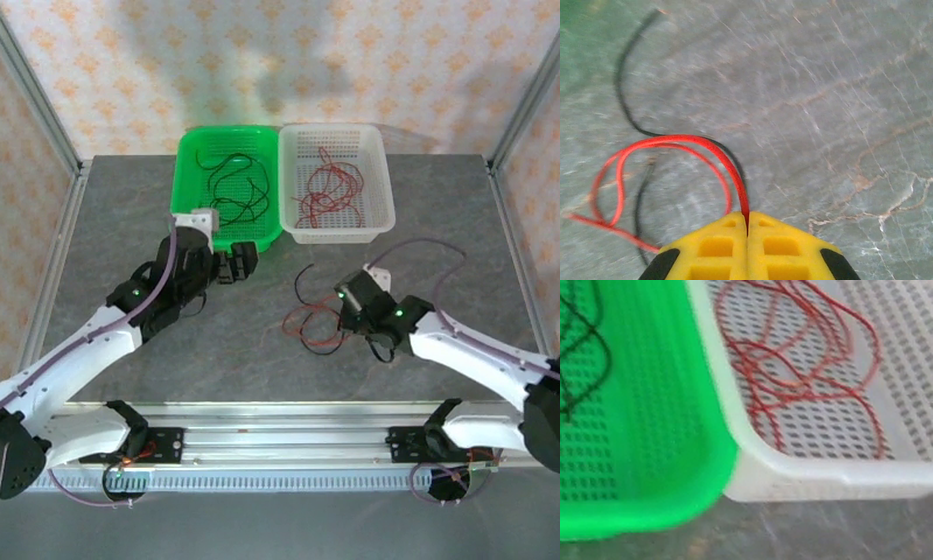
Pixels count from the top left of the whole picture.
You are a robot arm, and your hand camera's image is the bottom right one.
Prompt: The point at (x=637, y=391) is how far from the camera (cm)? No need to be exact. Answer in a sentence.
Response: Relative to the camera, the point at (x=637, y=391) sits at a depth of 38 cm.

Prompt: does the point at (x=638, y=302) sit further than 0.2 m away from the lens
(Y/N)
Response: Y.

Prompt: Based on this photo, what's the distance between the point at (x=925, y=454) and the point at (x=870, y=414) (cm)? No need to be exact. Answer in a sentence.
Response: The segment joining the point at (x=925, y=454) and the point at (x=870, y=414) has a length of 6 cm.

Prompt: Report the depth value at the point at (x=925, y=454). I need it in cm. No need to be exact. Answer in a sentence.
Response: Seen from the camera, the point at (x=925, y=454) lies at a depth of 48 cm.

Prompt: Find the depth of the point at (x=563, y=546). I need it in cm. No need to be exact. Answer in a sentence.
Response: The distance from the camera to the point at (x=563, y=546) is 32 cm.

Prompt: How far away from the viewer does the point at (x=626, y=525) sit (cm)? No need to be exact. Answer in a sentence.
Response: Relative to the camera, the point at (x=626, y=525) sits at a depth of 24 cm.

